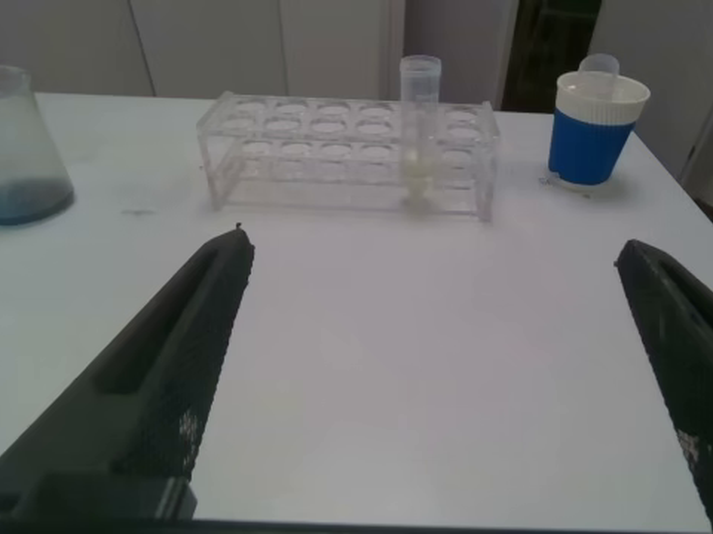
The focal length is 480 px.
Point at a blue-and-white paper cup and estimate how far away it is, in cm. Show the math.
Location: (594, 119)
Edge pixels: (554, 125), (629, 133)
Apparent span = sqrt((629 - 554)^2 + (133 - 125)^2) = 75 px
Actual span ≈ 6.4 cm
Distance = focal length * actual span / apparent span = 480 * 6.4 / 75 = 41.0 cm
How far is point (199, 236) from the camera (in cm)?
38.6
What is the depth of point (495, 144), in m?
0.38
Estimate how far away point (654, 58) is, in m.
1.42
